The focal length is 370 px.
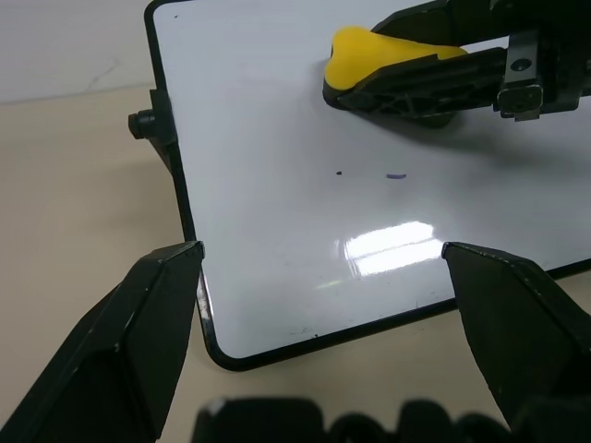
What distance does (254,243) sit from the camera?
16.8 centimetres

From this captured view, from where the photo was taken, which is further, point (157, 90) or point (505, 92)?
point (157, 90)

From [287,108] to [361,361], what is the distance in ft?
0.430

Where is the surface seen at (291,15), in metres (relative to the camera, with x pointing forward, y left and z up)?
(0.218, 0.002, 0.126)

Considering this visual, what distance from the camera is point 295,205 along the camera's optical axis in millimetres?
176

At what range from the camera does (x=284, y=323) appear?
0.157 meters

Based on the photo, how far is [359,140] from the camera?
192mm

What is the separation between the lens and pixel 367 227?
6.91 inches

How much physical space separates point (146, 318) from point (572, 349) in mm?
74

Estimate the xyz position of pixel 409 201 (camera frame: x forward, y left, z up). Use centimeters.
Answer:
(18.2, -5.7, 1.1)

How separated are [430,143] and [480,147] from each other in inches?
1.10

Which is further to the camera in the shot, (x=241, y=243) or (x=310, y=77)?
(x=310, y=77)

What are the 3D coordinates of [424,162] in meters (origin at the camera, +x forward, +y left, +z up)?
(0.191, -0.068, 0.032)

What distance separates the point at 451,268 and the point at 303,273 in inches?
2.91

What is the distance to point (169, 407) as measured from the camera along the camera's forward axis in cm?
7.6

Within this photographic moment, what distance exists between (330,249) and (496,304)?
94mm

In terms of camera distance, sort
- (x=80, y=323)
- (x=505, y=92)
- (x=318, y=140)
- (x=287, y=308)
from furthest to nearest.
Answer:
(x=318, y=140), (x=287, y=308), (x=505, y=92), (x=80, y=323)

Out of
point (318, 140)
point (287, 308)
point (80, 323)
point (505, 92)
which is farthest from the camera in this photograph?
point (318, 140)

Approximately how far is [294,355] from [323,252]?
0.047 metres

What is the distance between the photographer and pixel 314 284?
0.537ft

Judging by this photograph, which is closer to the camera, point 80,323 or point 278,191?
point 80,323

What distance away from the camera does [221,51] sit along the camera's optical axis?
0.662 ft

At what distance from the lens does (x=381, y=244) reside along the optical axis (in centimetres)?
17.3
